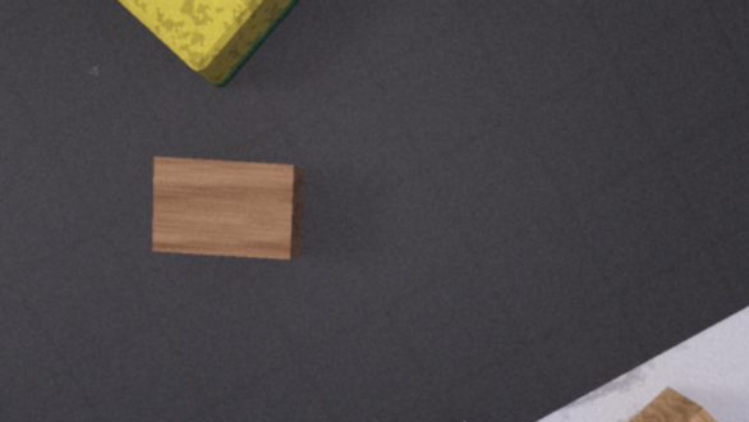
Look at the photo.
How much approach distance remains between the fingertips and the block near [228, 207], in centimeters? 13.6 cm
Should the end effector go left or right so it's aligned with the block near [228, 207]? left
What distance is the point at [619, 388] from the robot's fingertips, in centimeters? 18.8 cm
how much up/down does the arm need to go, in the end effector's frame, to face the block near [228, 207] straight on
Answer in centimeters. 6.2 cm up
